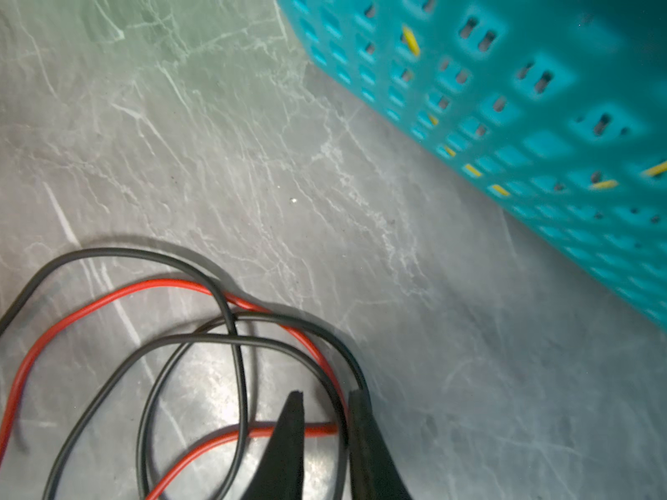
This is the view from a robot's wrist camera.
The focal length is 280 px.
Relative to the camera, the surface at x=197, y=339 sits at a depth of 11.0 cm.
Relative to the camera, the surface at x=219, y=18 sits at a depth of 11.8 cm.
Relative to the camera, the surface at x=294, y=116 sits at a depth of 11.5 cm.
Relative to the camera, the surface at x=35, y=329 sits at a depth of 11.4 cm.
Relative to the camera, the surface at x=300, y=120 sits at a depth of 11.5 cm.
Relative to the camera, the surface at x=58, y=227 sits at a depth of 11.5 cm.
